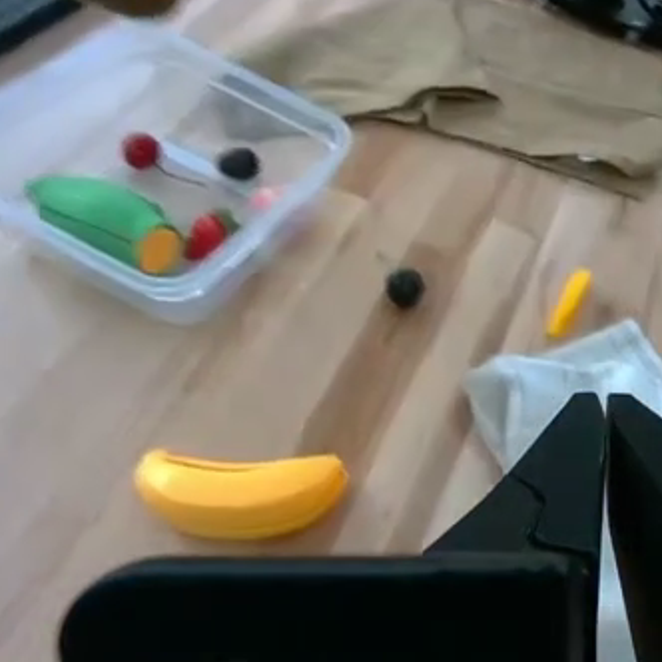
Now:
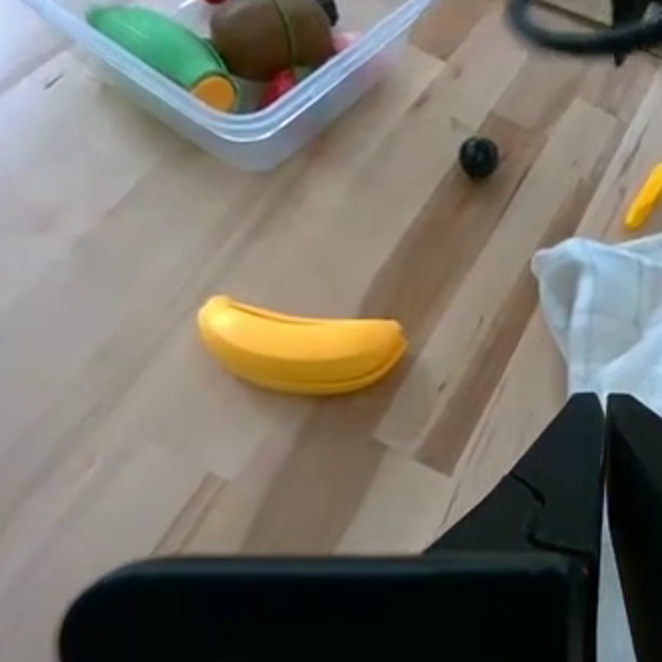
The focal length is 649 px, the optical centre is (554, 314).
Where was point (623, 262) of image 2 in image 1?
[549, 371]
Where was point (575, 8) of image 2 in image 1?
[484, 139]
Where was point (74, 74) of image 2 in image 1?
[3, 249]
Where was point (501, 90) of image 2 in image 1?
[422, 221]
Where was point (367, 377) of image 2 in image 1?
[312, 514]
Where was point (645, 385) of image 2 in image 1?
hidden
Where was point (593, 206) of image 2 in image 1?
[516, 322]
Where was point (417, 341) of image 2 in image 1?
[359, 473]
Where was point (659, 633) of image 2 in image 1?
on the gripper
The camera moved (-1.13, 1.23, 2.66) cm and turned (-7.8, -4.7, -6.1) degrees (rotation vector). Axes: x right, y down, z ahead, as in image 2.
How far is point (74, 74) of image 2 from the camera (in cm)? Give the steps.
Match in image 1: (3, 249)
Lens distortion: too large to triangulate
Depth: about 36.2 cm
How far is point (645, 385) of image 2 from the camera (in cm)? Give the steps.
Match in image 1: hidden, so can't triangulate
Depth: about 29.2 cm
